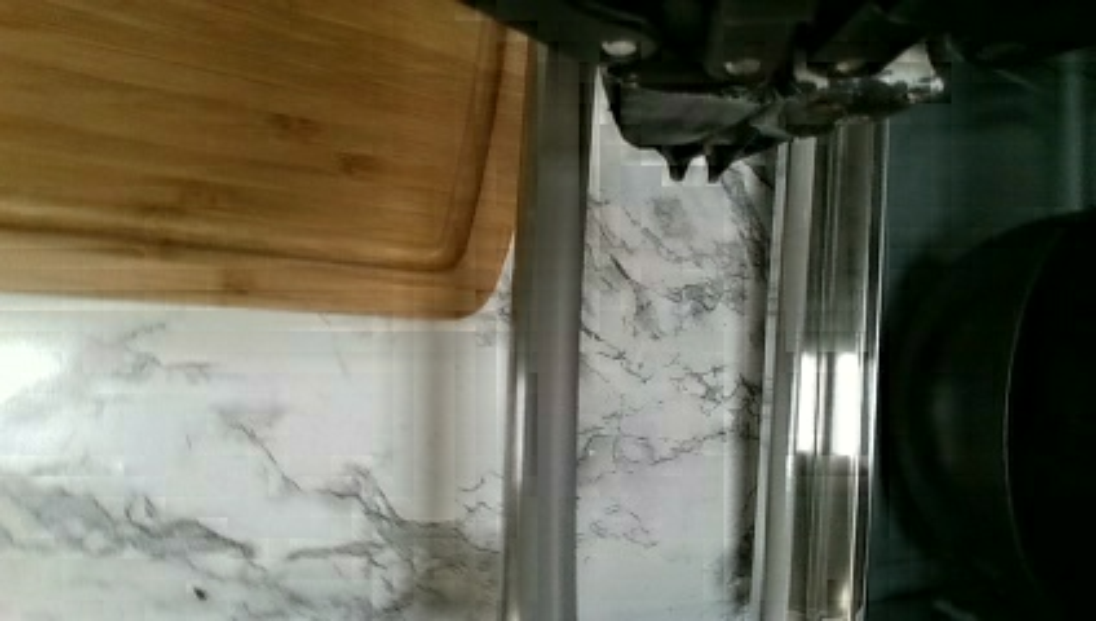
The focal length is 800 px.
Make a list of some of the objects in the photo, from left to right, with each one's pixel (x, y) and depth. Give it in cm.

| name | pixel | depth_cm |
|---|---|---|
| wooden cutting board | [355, 156] | 23.2 |
| black pan | [988, 415] | 29.1 |

